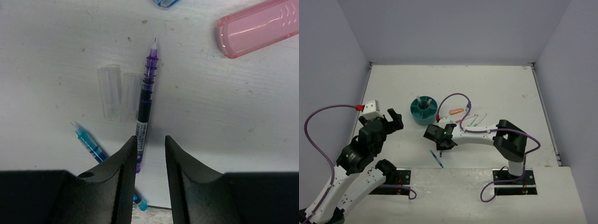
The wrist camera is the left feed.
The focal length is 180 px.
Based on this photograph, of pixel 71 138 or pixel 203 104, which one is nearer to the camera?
pixel 203 104

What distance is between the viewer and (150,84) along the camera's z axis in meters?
0.138

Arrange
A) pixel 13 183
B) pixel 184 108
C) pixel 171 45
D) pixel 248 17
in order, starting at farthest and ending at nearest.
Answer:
pixel 184 108
pixel 171 45
pixel 248 17
pixel 13 183

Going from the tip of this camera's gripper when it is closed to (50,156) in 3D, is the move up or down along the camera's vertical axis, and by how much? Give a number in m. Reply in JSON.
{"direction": "down", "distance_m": 0.025}

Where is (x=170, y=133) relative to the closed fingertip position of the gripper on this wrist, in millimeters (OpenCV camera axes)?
(16, -2, 14)

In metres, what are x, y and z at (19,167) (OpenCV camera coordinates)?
(-0.145, 0.057, 0.197)

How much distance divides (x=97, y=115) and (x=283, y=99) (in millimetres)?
153

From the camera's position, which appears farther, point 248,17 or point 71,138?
point 71,138

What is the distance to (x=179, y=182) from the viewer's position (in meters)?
0.070

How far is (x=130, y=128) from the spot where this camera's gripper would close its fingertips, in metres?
0.025

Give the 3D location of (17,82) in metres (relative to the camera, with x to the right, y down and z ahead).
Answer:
(-0.113, -0.027, 0.152)

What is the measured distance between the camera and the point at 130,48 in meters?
0.133

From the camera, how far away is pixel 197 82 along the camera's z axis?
0.141 metres

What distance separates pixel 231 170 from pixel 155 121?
0.091 meters

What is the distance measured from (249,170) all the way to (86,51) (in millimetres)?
180

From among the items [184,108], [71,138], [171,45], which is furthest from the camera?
[71,138]

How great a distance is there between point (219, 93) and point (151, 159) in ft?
0.285

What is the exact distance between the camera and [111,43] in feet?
0.435

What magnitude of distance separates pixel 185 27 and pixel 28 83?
0.134 m

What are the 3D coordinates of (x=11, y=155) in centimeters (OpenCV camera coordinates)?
(-14.9, 4.2, 19.0)

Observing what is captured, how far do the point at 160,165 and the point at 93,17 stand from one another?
13.9cm

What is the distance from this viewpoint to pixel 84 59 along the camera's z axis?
140 millimetres

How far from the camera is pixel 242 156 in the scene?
0.555ft

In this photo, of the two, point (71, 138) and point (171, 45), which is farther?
point (71, 138)

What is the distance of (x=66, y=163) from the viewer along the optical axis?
189 millimetres

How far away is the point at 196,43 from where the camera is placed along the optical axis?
0.423 feet

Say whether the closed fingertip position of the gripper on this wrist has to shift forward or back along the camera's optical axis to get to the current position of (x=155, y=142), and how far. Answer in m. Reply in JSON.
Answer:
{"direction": "forward", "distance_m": 0.019}
